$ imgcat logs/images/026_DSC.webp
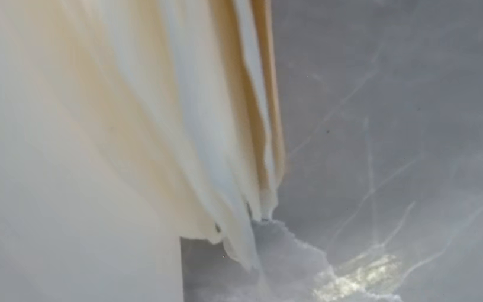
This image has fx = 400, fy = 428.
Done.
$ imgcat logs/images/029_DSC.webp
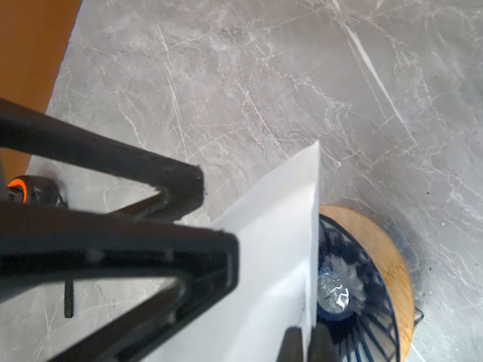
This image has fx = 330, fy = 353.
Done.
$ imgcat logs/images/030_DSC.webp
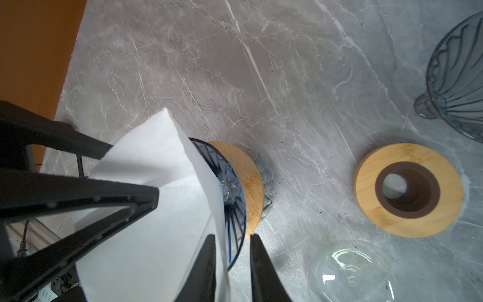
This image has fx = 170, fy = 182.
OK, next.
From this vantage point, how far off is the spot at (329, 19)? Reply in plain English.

Measured from the camera, the spot at (329, 19) is 24.9 centimeters away.

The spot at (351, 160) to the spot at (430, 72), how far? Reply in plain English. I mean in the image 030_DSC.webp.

The distance separating the spot at (351, 160) and the spot at (430, 72) is roughly 11.5 centimeters.

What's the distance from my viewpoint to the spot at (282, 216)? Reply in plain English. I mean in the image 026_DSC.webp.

The range from the camera to the spot at (282, 216) is 13.3 centimeters.

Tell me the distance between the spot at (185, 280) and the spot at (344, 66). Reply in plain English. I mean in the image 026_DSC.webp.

From the spot at (185, 280) to the spot at (344, 66) it is 8.2 centimeters.

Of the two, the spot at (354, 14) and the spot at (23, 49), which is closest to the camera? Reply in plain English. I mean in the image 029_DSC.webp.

The spot at (354, 14) and the spot at (23, 49) differ in depth, and the closer of them is the spot at (354, 14).

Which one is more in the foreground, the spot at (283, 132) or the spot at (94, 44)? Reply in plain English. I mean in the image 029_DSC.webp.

Weighing the spot at (283, 132) against the spot at (94, 44) for camera distance, the nearer is the spot at (283, 132).

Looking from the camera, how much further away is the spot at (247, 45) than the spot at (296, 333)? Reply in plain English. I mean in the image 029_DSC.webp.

The offset in depth of the spot at (247, 45) relative to the spot at (296, 333) is 27.0 centimeters.

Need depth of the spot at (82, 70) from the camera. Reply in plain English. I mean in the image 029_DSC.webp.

Measured from the camera, the spot at (82, 70) is 49.6 centimeters away.

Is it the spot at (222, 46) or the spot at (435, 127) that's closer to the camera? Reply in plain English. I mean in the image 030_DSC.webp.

Of the spot at (435, 127) and the spot at (222, 46), the one nearer the lens is the spot at (435, 127).

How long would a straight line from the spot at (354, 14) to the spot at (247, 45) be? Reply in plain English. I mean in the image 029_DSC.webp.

The spot at (247, 45) lies at a distance from the spot at (354, 14) of about 12.1 centimeters.

